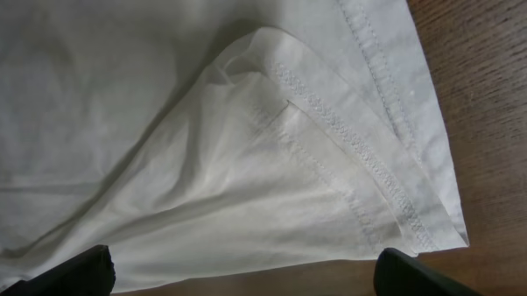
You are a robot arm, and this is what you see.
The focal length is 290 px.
The cloth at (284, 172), relative to the gripper: left side or right side? From what I can see, right.
